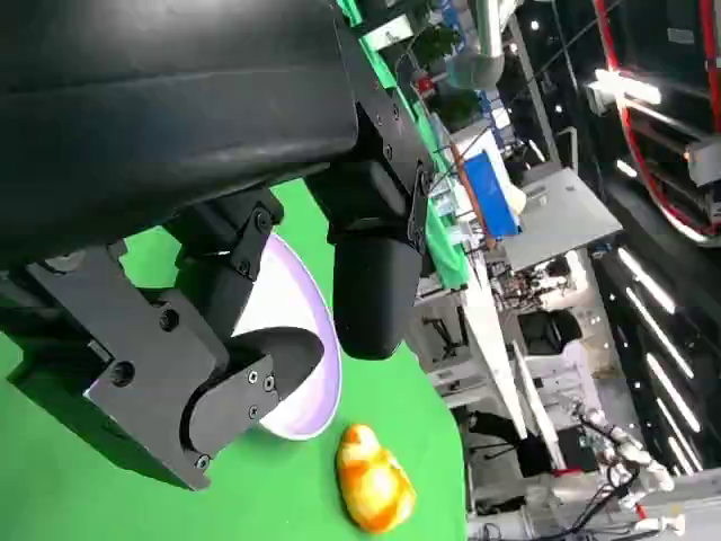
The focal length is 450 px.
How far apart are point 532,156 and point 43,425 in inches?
190.08

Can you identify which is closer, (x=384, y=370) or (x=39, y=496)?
(x=39, y=496)

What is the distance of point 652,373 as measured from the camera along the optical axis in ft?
14.029

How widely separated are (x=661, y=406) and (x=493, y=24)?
168.72 inches

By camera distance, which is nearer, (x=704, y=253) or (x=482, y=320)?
(x=482, y=320)

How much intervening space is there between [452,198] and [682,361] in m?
3.791

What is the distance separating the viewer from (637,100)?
3644mm

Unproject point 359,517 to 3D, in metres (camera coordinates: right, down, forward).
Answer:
(-0.006, 0.223, 0.399)

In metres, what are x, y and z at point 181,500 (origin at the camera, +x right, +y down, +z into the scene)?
(-0.106, 0.133, 0.254)

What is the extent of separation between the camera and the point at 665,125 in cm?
354.8

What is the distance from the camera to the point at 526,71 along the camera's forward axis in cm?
421.3

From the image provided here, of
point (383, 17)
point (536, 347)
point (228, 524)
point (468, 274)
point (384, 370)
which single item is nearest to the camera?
point (228, 524)

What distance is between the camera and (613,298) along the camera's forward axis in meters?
4.282

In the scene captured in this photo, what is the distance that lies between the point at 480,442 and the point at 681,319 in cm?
226.8

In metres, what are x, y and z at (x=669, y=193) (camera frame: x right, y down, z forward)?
(2.589, -0.677, 3.750)

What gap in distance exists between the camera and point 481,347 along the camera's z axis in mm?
1159

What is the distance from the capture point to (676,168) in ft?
11.946

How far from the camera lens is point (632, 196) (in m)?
4.172

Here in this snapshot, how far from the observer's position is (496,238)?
3.971 ft

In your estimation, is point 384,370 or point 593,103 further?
point 593,103

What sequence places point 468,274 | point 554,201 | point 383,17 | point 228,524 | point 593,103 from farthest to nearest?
point 593,103 > point 554,201 > point 468,274 > point 383,17 > point 228,524

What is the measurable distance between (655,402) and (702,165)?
8.388 ft

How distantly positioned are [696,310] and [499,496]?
7.921 feet
